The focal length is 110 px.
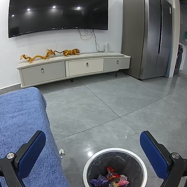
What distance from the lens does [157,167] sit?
64 mm

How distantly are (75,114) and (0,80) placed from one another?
4.390ft

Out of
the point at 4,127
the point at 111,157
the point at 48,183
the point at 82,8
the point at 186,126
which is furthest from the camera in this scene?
the point at 82,8

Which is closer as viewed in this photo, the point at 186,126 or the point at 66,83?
the point at 186,126

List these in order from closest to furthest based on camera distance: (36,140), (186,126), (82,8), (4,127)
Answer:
1. (36,140)
2. (4,127)
3. (186,126)
4. (82,8)

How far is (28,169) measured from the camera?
0.062 meters

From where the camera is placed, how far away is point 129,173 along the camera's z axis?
41.5cm

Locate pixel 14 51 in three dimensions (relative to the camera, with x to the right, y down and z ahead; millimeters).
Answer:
(-1127, -618, 1245)

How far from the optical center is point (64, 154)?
66.6 centimetres

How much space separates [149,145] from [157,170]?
0.99 inches

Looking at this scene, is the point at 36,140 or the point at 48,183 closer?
the point at 36,140

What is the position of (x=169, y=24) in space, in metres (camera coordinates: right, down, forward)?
(1.581, -1.474, 1.603)

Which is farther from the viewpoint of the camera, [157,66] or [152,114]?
[157,66]

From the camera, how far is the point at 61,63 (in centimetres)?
141.1

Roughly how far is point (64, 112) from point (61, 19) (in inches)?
50.85

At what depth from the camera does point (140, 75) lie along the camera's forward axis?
1870 mm

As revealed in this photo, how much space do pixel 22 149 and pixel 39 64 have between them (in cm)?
140.9

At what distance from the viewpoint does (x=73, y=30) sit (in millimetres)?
1545

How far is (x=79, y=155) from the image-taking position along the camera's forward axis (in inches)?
26.24

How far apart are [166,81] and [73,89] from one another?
6.149 feet

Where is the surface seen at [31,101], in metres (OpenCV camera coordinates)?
(-0.226, 0.029, 0.371)

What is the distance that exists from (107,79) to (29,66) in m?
1.207

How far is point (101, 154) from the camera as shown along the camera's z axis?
0.416 metres
